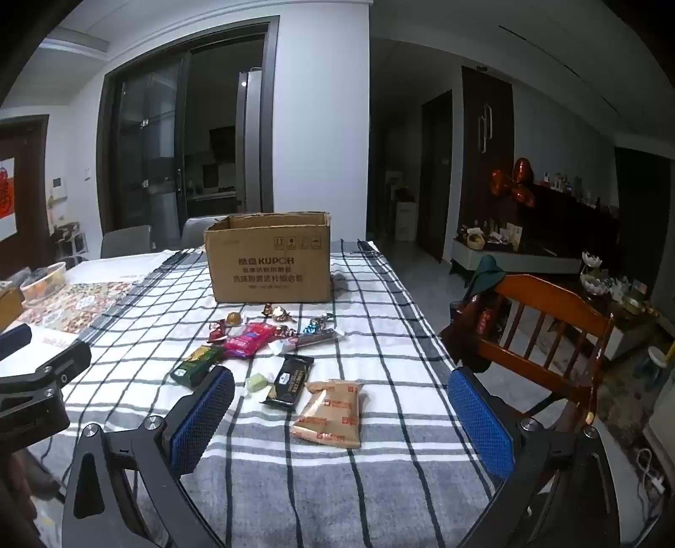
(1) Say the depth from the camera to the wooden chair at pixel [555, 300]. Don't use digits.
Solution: Forty-one centimetres.
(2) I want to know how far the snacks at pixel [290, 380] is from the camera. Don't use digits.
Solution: Thirty centimetres.
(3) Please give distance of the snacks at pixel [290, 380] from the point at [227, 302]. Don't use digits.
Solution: Twenty-seven centimetres.
